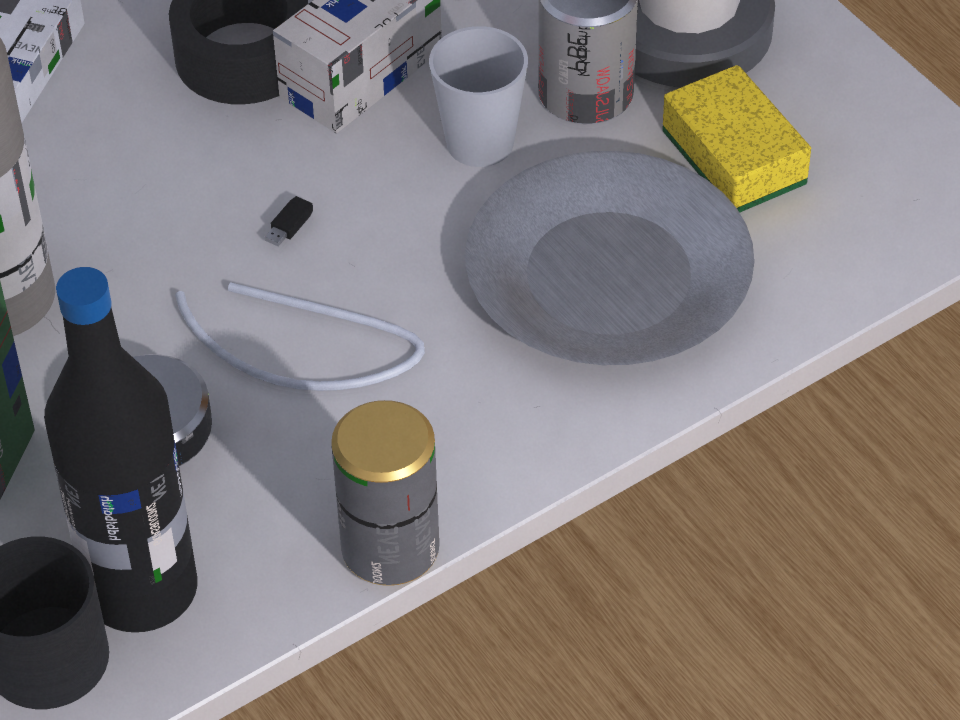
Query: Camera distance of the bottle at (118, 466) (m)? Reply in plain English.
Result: It's about 1.60m away.
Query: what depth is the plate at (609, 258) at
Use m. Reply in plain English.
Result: The camera is 1.94m from the plate at (609, 258).
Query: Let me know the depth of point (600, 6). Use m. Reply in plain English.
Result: It's about 1.95m away.
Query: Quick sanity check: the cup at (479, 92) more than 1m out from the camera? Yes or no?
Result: Yes
